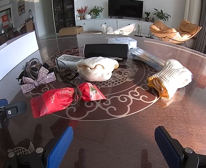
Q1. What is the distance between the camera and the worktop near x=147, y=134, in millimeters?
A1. 135 millimeters from the camera.

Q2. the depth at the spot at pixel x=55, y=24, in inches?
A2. Roughly 124.3 inches.

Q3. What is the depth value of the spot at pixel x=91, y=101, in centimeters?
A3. It's 19.2 centimeters away.

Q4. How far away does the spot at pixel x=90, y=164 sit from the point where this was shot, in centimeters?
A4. I'd estimate 10.8 centimeters.

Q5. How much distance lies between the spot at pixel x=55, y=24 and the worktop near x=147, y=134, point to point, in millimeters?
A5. ~4038 millimeters

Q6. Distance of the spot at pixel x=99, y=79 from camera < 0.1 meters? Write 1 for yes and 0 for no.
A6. 0

